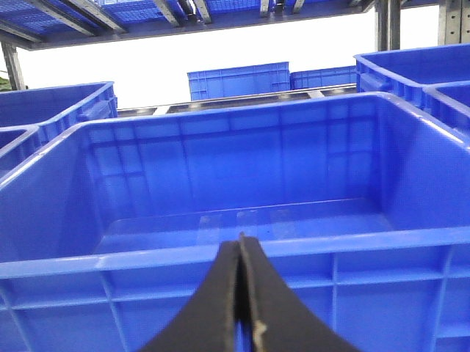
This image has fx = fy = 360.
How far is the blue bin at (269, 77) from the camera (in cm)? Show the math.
Real span: about 43.3 cm
Opposite edges: (189, 86), (288, 76)
Span in the image = sqrt((288 - 189)^2 + (86 - 76)^2) = 100 px
Depth = focal length * real span / span in the image = 360 * 43.3 / 100 = 155.9 cm
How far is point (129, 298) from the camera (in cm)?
22.2
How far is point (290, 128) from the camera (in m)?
0.50
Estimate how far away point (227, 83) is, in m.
1.58
